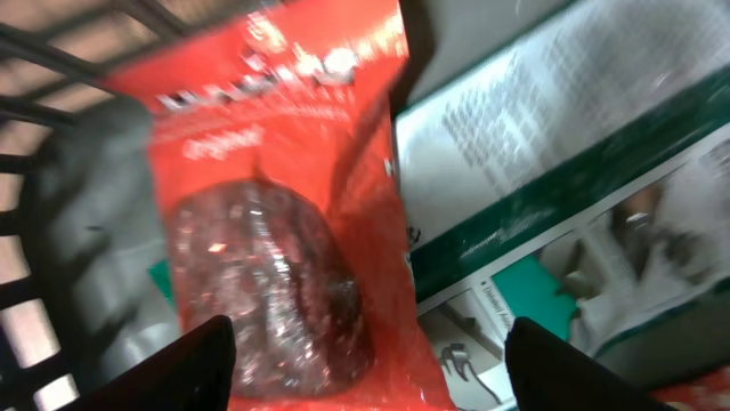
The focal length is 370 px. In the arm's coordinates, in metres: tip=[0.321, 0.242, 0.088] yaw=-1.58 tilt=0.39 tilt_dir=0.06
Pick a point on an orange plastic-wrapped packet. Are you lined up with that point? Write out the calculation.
Orange plastic-wrapped packet: at (262, 95)
Spot straight below the gripper: (367, 292)
Error right in the picture ≈ -0.041 m
Error up in the picture ≈ 0.071 m
Picture right, in the arm's axes = (cos(yaw), sin(yaw)) = (cos(-1.58), sin(-1.58)) = (-0.009, -1.000)
Picture up, in the arm's axes = (-sin(yaw), cos(yaw)) = (1.000, -0.009)
Move = error right * picture right + error up * picture up = -0.041 * (-0.009, -1.000) + 0.071 * (1.000, -0.009) = (0.071, 0.040) m
New position = tip + move = (0.321, 0.242) + (0.071, 0.040) = (0.392, 0.282) m
Distance to move = sqrt(0.071^2 + 0.040^2) = 0.081 m
Lined up (within 0.02 m)? 0.081 >= 0.02, so no
